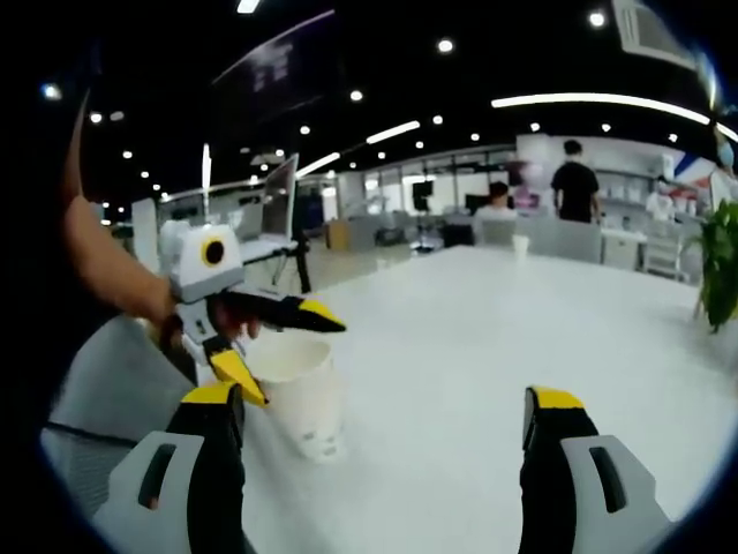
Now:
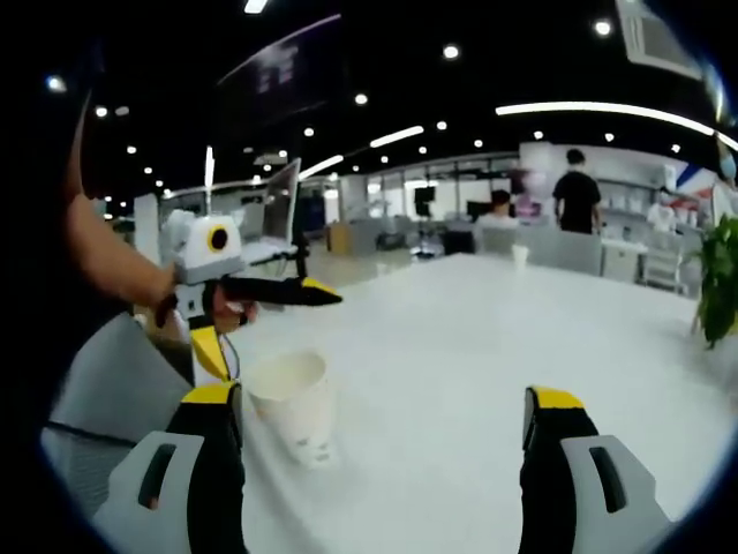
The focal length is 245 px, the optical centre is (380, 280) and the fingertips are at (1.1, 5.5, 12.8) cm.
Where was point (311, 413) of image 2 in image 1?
[317, 405]
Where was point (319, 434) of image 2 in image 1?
[326, 428]
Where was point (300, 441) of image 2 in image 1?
[306, 434]
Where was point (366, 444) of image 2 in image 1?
[372, 438]
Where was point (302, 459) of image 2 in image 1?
[309, 454]
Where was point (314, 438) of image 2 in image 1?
[320, 431]
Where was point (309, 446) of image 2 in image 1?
[316, 439]
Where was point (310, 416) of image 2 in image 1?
[316, 407]
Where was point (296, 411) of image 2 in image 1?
[302, 402]
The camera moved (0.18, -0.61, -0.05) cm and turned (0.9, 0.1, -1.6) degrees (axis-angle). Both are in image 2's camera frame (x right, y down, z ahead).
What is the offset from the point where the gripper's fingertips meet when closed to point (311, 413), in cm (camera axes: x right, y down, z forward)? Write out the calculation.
Match in image 1: (317, 405)
Lens distortion: too large to triangulate
Depth by eye ≈ 16.1 cm
Right of the camera ≈ -5.2 cm
Down from the camera ≈ 10.1 cm
From the fingertips = (right, down, depth) - fingertips = (-5.2, 10.1, 16.1) - (1.1, 5.5, 12.8) = (-6.3, 4.6, 3.3) cm
Between the fingers? no
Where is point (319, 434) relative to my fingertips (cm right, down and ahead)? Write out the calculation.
Match in image 1: (326, 428)
Lens distortion: too large to triangulate
Depth by eye ≈ 17.1 cm
Right of the camera ≈ -5.1 cm
Down from the camera ≈ 12.8 cm
From the fingertips = (right, down, depth) - fingertips = (-5.1, 12.8, 17.1) - (1.1, 5.5, 12.8) = (-6.2, 7.3, 4.3) cm
Between the fingers? no
